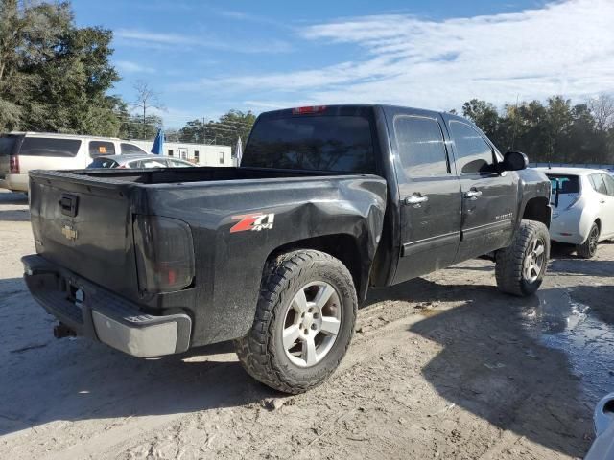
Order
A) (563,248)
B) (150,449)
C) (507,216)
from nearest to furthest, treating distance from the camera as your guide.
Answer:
(150,449), (507,216), (563,248)

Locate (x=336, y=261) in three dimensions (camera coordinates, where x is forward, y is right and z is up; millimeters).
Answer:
(3387, 202, -215)

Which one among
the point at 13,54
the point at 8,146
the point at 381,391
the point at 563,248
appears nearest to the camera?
the point at 381,391

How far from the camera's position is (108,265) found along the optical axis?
2.82 m

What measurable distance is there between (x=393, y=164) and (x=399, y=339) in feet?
5.13

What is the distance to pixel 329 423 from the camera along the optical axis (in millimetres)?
3023

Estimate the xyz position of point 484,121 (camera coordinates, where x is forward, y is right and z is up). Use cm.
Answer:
(5678, 2044, 1258)

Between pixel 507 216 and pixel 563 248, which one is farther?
pixel 563 248

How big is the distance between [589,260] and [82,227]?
829cm

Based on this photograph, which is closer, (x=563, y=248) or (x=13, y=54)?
(x=563, y=248)

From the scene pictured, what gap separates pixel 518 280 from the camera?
561cm

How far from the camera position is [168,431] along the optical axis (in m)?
2.90

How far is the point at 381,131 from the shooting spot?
3943 millimetres

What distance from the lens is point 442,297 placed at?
5777mm

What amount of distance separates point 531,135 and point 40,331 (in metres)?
55.6

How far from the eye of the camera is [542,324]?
196 inches

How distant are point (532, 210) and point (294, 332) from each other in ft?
14.4

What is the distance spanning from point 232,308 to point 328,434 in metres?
0.94

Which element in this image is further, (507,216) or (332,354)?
(507,216)

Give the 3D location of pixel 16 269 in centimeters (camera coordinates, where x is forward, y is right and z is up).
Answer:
(639, -377, -52)

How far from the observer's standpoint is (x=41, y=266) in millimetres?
3439

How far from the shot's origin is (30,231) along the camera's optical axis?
372 inches

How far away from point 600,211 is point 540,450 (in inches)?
279
